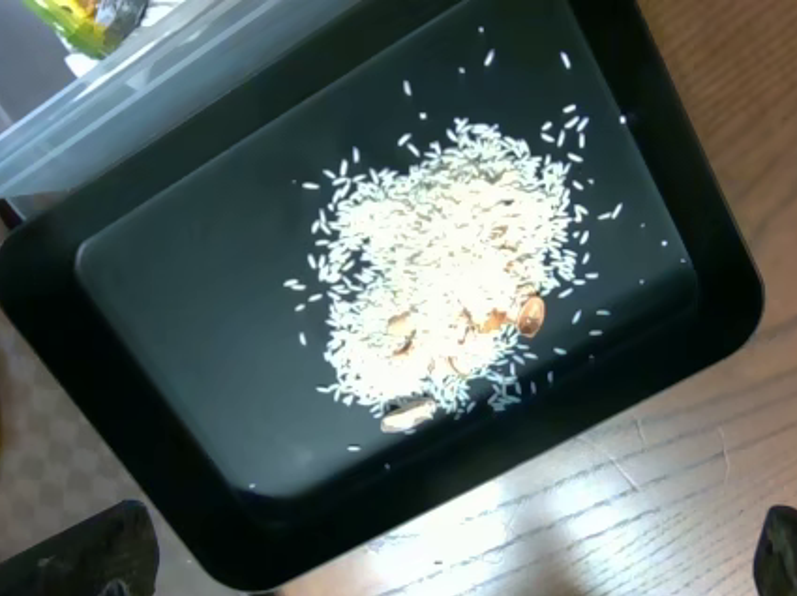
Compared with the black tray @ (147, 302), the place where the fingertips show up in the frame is lower.
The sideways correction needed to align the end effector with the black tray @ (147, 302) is 5.5 in left.
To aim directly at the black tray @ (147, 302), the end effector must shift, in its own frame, down.
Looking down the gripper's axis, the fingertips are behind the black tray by 7.4 in.
